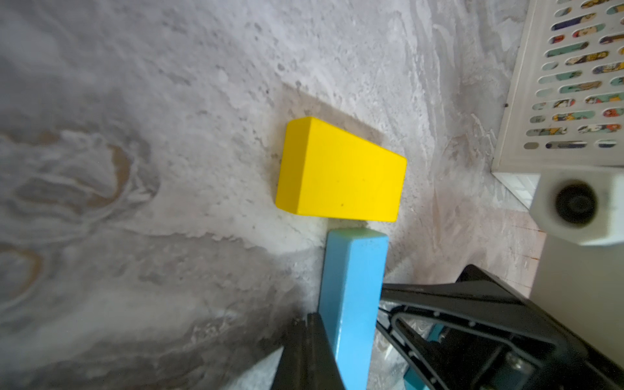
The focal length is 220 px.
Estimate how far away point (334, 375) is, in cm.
6.2
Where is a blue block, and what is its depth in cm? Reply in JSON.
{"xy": [356, 251], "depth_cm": 8.8}
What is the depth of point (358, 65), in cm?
9.6
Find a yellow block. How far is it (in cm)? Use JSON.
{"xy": [341, 176], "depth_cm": 8.0}
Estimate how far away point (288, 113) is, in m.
0.079
